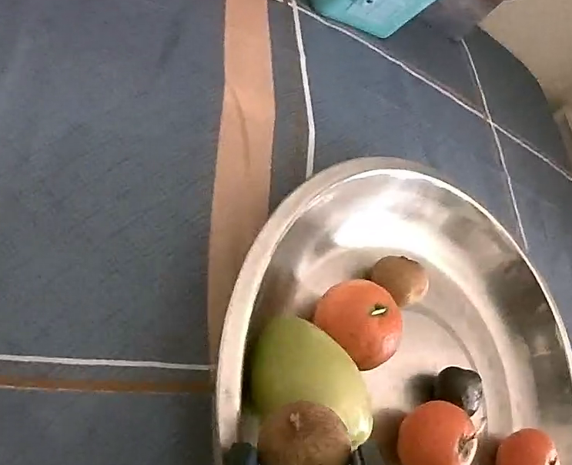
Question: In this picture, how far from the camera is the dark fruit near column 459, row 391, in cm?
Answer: 20.1cm

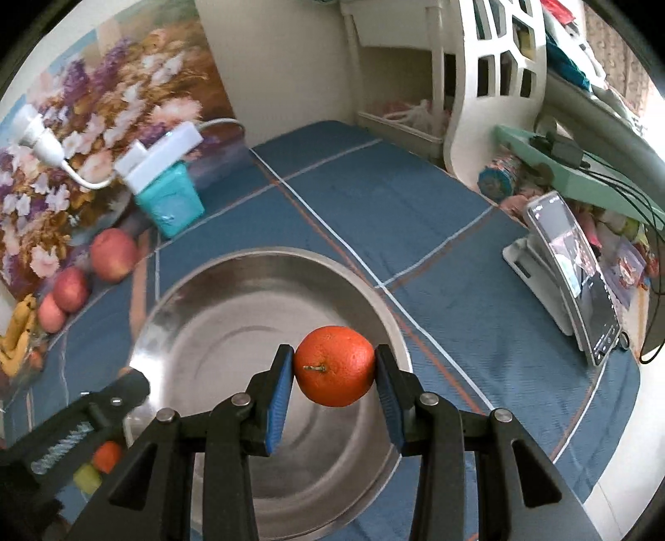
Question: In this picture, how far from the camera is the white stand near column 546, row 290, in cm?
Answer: 17.9cm

